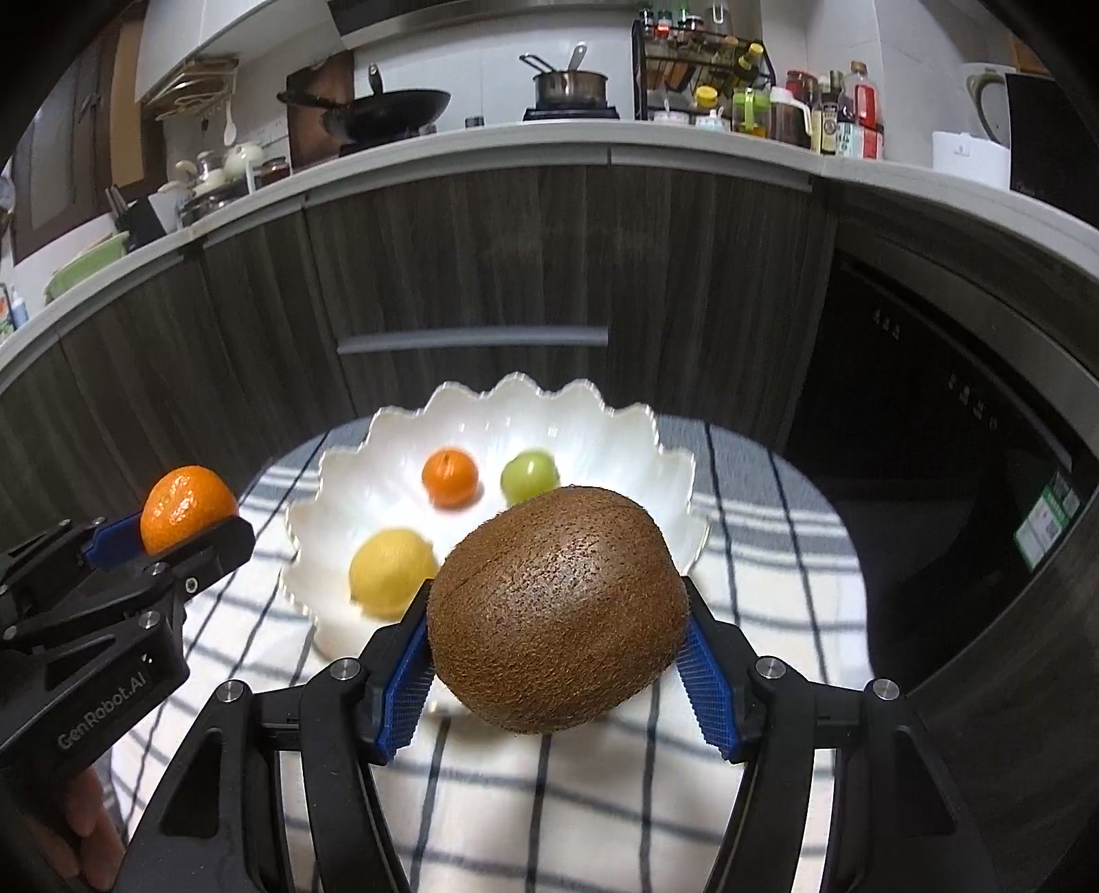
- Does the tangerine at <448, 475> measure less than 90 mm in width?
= yes
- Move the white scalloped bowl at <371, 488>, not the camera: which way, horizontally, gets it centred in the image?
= right
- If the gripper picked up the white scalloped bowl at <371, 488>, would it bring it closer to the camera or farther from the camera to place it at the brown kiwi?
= closer
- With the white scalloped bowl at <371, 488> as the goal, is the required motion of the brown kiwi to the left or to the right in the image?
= left
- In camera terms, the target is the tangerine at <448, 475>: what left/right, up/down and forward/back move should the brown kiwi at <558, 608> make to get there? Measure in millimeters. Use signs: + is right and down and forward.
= (-85, -23, 247)
